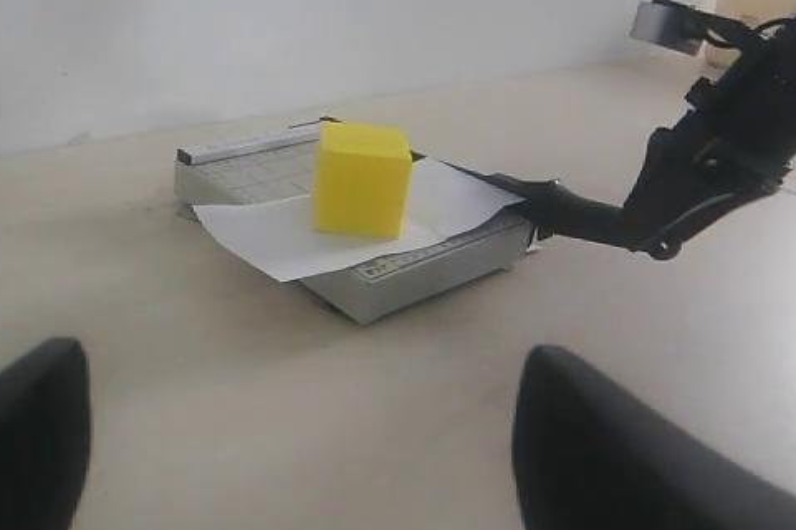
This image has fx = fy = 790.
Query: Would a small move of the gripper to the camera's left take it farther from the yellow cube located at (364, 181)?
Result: yes
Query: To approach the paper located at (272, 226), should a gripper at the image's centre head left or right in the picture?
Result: left
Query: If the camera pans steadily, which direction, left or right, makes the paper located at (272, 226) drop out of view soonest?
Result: right
